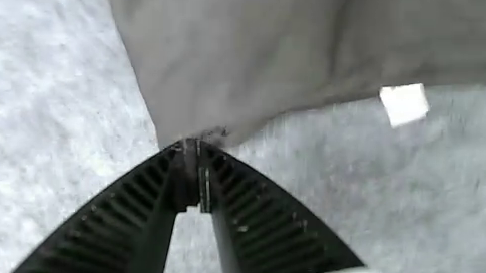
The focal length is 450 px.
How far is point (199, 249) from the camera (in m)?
0.224
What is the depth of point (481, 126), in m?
0.212
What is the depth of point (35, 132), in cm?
20.5
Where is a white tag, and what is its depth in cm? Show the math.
Position in the image: (404, 102)
Edge pixels: (385, 108), (425, 96)
Span in pixels = √((425 − 385)² + (108 − 96)²) = 42 px
Actual span ≈ 1.9 cm
Distance = focal length × actual span ÷ span in pixels = 450 × 1.9 ÷ 42 = 20.4 cm
